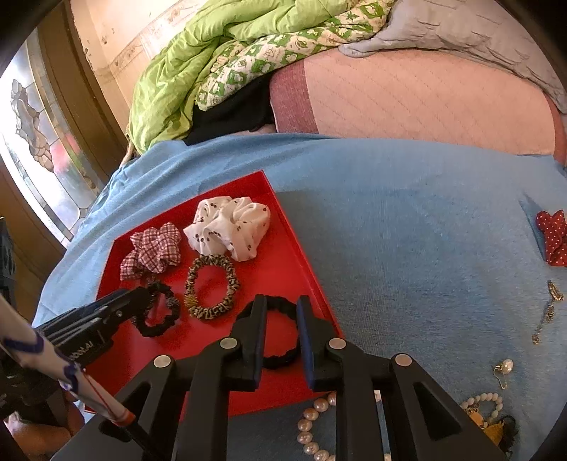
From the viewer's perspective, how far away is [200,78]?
0.414 meters

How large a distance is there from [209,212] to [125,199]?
1.042ft

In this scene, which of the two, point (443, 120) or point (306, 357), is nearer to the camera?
point (306, 357)

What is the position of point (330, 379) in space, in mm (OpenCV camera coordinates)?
(18, 48, 65)

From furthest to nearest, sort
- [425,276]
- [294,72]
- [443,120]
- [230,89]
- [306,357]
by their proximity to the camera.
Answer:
1. [230,89]
2. [294,72]
3. [443,120]
4. [425,276]
5. [306,357]

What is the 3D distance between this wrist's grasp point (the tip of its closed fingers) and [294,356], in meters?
0.042

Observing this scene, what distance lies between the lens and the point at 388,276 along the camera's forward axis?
159 millimetres

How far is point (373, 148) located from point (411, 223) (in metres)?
0.182

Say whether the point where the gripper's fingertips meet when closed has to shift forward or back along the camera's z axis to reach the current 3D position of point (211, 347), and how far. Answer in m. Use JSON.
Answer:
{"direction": "back", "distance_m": 0.056}

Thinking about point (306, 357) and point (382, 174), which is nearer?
point (306, 357)

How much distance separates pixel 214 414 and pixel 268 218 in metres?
0.189

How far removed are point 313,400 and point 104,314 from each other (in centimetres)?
15.2

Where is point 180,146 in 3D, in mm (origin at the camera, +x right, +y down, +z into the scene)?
(-247, -243, 463)

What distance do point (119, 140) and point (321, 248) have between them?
114.2cm

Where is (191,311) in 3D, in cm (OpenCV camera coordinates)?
(-7.6, 5.8, 17.3)

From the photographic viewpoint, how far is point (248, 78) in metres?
0.370

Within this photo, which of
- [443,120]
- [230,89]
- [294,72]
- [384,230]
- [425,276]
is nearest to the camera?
[425,276]

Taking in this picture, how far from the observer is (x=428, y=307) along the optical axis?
131 mm

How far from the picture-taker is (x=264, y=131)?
0.469m

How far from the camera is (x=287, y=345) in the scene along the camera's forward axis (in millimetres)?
144

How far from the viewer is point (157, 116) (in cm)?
42.1

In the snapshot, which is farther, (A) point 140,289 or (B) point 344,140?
(B) point 344,140

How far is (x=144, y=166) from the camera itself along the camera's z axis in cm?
47.4

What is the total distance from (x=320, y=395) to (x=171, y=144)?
0.585m

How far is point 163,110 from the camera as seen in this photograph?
41.7 cm

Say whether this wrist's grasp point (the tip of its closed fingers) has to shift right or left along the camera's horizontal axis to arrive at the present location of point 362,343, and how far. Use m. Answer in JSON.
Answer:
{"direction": "right", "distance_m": 0.057}

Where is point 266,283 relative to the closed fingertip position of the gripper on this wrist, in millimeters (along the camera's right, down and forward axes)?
(-12, -3, 56)
